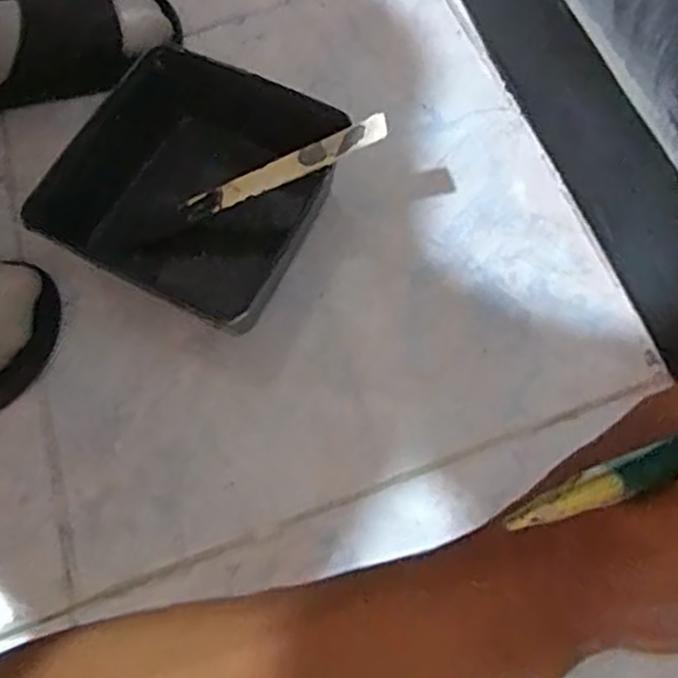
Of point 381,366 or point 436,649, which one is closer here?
point 436,649

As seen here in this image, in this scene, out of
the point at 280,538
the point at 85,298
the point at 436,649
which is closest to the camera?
the point at 436,649

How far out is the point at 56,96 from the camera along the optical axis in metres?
0.54

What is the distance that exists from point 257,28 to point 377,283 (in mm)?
254

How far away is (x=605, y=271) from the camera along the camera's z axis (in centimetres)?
48.5

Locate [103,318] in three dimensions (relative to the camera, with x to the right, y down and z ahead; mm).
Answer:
(-163, -17, 484)

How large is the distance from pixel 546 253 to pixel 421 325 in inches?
4.06

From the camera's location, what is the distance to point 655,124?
15.21 inches

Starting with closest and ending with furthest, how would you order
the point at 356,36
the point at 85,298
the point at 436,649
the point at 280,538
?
the point at 436,649
the point at 280,538
the point at 85,298
the point at 356,36

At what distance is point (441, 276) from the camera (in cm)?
49.1

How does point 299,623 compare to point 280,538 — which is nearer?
point 299,623

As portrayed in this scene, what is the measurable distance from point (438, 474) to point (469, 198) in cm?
19.4

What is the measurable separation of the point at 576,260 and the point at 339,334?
17.3 cm

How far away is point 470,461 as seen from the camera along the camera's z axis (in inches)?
17.84

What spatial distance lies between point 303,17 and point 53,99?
0.22 m

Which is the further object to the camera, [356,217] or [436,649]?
[356,217]

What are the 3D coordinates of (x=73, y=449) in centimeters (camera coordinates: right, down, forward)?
(-16.9, 6.6, 46.1)

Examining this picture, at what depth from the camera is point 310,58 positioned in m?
0.55

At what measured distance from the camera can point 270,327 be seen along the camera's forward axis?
0.48 metres

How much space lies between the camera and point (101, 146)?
0.46 m

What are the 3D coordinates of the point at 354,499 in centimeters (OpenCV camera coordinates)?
(0.9, 9.1, 45.1)

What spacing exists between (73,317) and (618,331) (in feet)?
1.20

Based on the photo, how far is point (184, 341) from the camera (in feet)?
1.58
